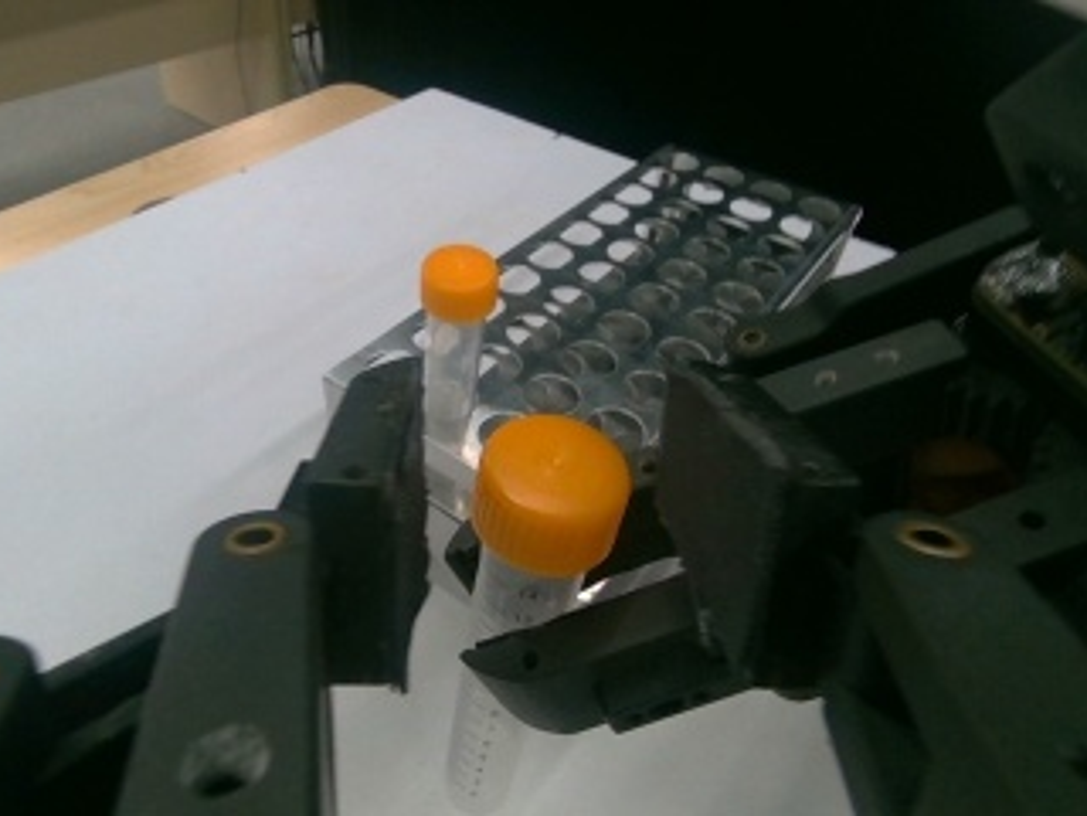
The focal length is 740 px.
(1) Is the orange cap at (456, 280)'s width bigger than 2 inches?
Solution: Nope.
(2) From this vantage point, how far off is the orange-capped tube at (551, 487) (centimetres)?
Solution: 10.2
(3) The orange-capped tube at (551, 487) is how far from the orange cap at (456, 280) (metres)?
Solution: 0.098
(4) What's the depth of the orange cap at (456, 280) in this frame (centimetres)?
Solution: 18.9
